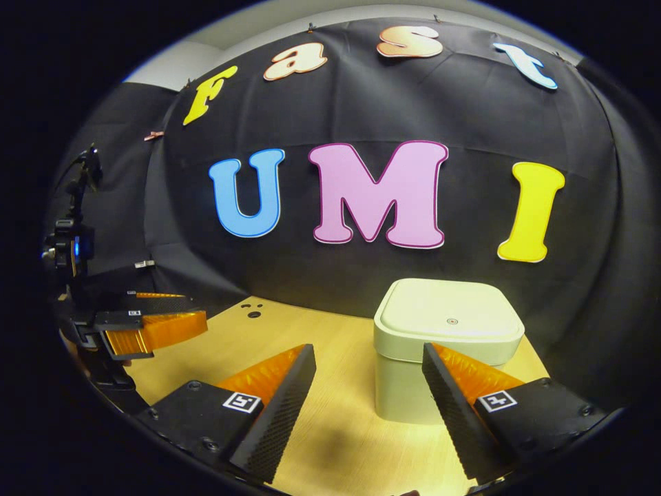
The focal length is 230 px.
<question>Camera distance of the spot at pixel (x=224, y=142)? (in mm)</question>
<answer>about 616 mm</answer>
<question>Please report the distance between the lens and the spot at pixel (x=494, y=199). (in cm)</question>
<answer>about 41.0 cm</answer>
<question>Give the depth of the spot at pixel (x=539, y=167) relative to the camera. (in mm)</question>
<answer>about 315 mm</answer>
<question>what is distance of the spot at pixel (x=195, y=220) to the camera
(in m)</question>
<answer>about 0.784 m</answer>
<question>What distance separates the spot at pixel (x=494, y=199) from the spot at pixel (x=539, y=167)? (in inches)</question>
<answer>about 6.7 in</answer>
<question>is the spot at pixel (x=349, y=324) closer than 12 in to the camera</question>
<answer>no</answer>
